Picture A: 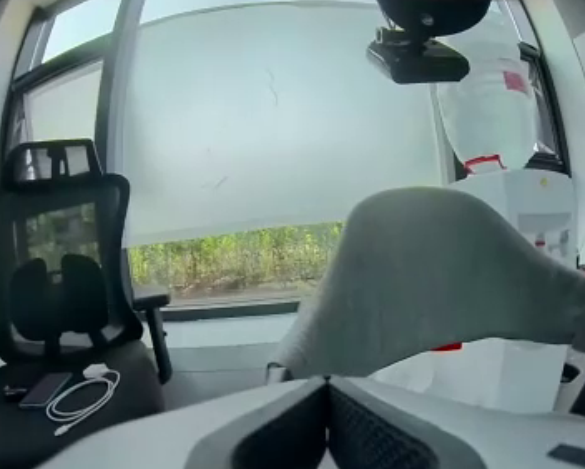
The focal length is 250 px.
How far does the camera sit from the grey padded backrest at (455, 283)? 34.3 cm or so.
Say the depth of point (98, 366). Maybe 49.4 cm.
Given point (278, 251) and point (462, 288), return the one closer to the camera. Going with point (462, 288).
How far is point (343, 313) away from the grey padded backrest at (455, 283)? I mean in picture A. Approximately 20.5 cm.
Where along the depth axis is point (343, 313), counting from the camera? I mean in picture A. The camera is 29.5 cm from point (343, 313).
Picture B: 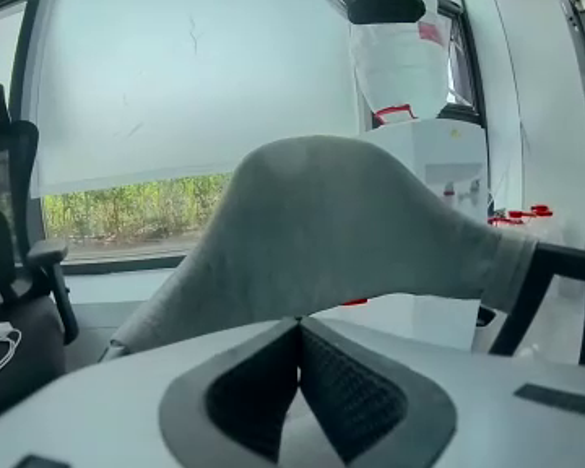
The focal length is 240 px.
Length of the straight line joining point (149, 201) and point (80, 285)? Just about 45.7 cm.
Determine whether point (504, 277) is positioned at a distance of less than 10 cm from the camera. No
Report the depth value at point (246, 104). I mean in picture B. Maybe 98.8 cm.
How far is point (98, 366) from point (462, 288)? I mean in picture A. About 80.7 cm, straight-line.
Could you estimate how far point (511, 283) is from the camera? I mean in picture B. It's about 28.2 cm away.
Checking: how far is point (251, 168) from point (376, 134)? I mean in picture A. 61.4 cm
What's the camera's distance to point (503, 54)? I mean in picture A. 45.5 cm from the camera.
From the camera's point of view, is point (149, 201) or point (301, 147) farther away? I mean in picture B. Point (149, 201) sits farther back.
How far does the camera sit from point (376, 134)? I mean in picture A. Its depth is about 112.0 cm.
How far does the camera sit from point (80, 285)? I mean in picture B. About 80.6 cm from the camera.
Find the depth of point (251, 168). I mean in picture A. Somewhere near 113.8 cm.
